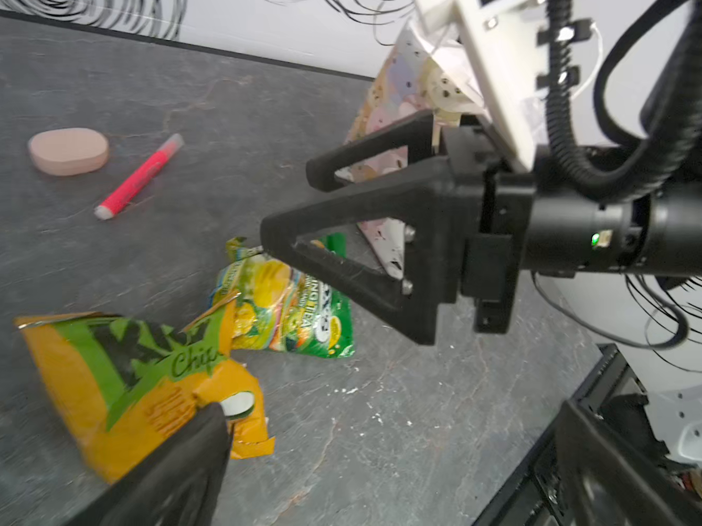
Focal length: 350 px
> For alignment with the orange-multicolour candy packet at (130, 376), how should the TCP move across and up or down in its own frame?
left: 184 millimeters; down: 117 millimeters
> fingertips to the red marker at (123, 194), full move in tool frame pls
left: 280 millimeters; down: 59 millimeters; forward: 271 millimeters
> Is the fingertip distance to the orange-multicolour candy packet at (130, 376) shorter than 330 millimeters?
yep
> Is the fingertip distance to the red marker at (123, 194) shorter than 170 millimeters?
nope
